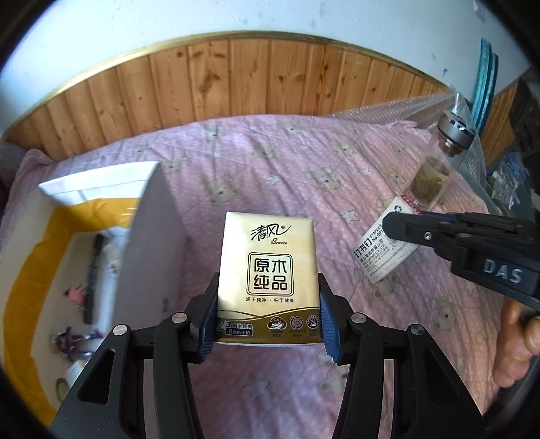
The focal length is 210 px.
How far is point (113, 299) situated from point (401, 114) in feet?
2.502

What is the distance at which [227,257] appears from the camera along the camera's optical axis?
107 millimetres

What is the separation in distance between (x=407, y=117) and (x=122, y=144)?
2.769ft

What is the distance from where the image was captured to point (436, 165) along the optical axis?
0.842 feet

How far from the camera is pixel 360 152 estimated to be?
15.72 inches

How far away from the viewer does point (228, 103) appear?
44.5cm

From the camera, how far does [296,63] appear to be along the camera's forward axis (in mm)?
383

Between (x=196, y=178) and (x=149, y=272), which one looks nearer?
(x=149, y=272)

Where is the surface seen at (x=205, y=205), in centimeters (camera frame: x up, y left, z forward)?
(2.6, 9.0, 29.3)

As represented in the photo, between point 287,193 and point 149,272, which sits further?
point 287,193

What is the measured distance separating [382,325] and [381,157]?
1.179ft

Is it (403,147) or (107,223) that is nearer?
(107,223)

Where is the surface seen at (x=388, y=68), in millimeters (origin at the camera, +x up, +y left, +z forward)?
(437, -342, 388)

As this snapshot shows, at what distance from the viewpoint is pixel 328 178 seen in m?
0.344

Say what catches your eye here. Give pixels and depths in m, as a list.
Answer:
- black pen (92, 274): 0.202 m
- gold tissue pack (268, 270): 0.103 m
- bottle (435, 176): 0.266 m
- open cardboard box (149, 243): 0.146 m

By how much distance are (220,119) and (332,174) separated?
30.2 cm

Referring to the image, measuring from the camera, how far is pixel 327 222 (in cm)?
28.4

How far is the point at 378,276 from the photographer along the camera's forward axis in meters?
0.154
